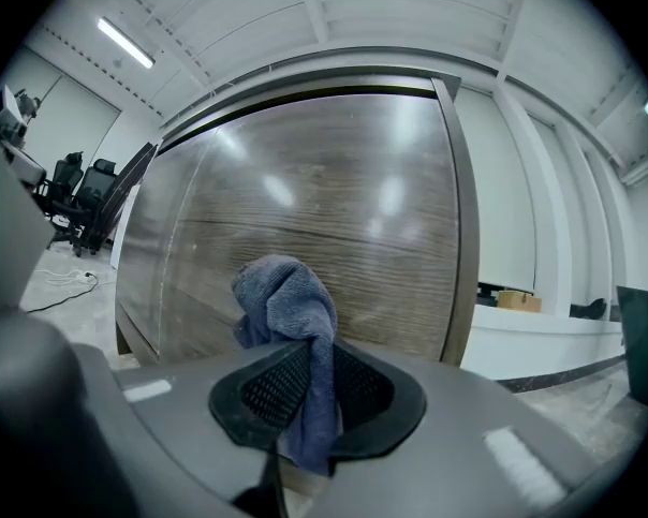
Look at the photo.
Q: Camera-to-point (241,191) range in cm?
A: About 17.1 centimetres
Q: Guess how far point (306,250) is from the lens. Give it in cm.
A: About 13.8 centimetres
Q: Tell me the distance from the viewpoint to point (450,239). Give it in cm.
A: About 11.0 centimetres
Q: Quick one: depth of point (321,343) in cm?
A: About 9.8 centimetres
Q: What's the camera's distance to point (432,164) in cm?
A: About 12.2 centimetres
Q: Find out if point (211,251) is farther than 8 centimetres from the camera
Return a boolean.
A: True
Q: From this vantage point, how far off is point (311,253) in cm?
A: About 13.7 centimetres
